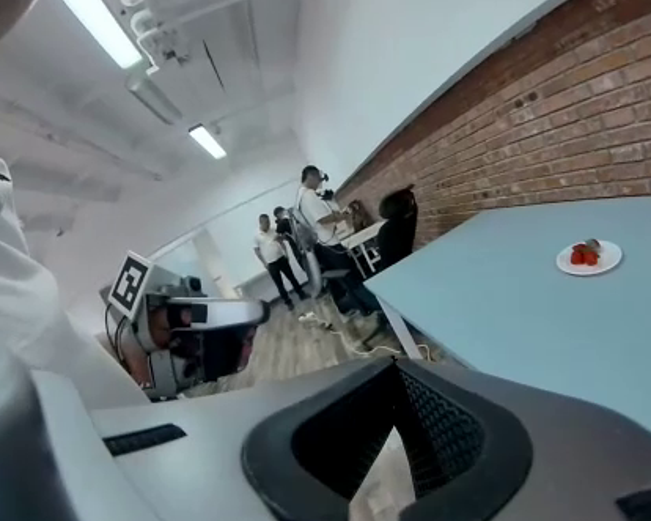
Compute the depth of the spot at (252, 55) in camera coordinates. 220 cm.
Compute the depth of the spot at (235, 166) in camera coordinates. 444 cm.
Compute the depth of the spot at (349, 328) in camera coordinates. 237 cm.
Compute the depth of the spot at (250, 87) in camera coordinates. 275 cm.
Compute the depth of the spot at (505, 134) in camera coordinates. 74 cm.
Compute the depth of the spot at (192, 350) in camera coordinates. 24 cm.
